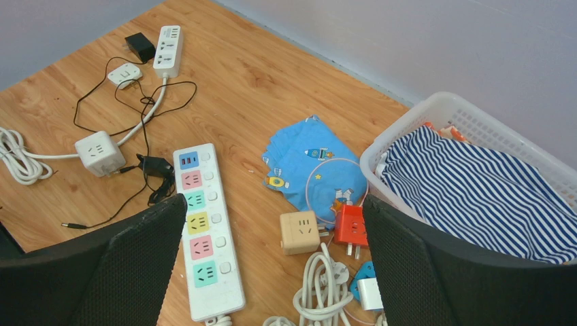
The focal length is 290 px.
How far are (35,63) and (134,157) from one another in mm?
435

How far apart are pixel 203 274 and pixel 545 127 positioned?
0.65m

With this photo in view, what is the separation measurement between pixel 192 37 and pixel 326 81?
1.245 feet

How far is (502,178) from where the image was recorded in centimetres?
50.9

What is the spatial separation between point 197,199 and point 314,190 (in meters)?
0.21

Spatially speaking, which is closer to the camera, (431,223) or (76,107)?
(431,223)

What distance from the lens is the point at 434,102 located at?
1.784ft

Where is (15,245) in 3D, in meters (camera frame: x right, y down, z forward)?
(-0.458, 0.143, 0.494)

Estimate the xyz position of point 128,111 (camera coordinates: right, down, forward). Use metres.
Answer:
(-0.347, -0.111, 0.642)

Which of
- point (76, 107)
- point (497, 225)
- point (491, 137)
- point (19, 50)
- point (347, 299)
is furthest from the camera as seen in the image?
point (19, 50)

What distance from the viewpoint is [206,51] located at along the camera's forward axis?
2.456 ft

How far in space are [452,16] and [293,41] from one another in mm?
396

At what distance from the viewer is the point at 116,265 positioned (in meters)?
0.09

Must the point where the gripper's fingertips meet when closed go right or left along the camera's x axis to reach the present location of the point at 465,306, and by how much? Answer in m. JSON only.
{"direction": "right", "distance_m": 0.046}

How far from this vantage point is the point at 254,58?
2.420 feet

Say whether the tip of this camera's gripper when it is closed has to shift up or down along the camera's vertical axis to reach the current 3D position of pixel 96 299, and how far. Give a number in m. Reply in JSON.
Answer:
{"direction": "down", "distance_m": 0.018}

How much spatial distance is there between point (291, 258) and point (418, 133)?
32.1 cm

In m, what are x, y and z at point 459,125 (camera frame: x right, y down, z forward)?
(0.335, -0.070, 0.561)

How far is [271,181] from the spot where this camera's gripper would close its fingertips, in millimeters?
383

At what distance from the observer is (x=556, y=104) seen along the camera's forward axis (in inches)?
19.57

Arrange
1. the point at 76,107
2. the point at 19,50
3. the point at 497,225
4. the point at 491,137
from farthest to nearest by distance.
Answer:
the point at 19,50 → the point at 76,107 → the point at 491,137 → the point at 497,225

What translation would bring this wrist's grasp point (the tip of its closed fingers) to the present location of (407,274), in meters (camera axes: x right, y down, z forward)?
(0.045, 0.017, -0.055)

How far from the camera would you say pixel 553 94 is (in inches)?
19.23

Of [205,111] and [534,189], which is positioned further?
[205,111]

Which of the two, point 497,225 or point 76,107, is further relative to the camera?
point 76,107

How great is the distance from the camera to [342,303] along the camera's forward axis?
15.65 inches

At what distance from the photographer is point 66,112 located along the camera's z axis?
0.64m
